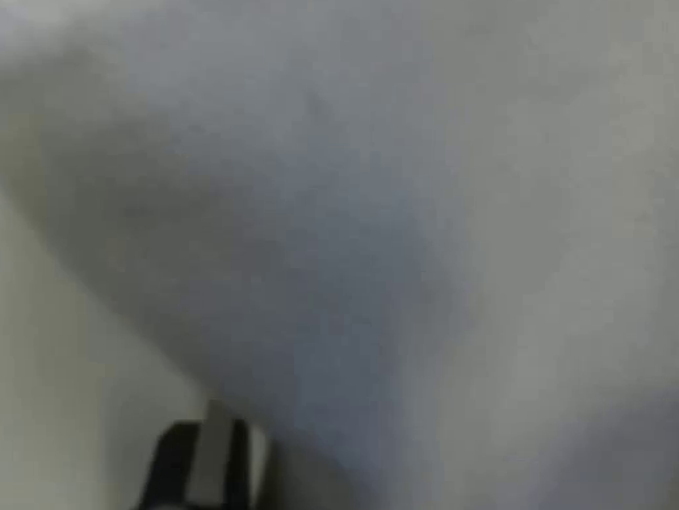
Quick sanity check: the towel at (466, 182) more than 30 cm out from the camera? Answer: No.
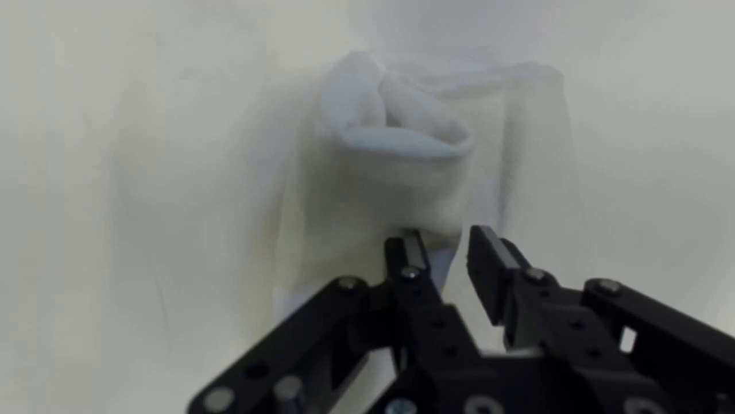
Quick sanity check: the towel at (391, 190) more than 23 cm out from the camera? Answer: No.
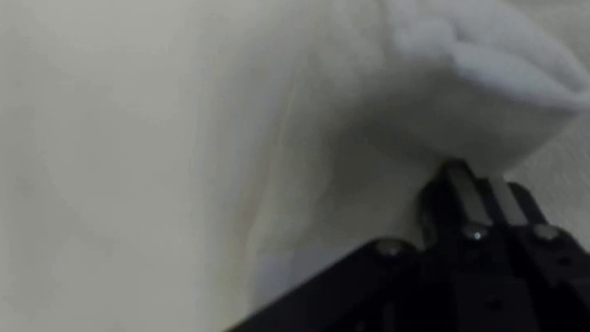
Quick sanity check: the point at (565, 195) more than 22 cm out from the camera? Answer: No.
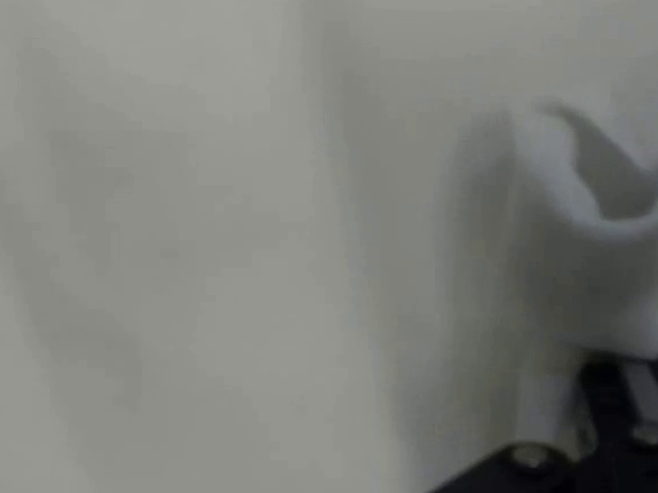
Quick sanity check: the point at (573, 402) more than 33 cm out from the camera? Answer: No.
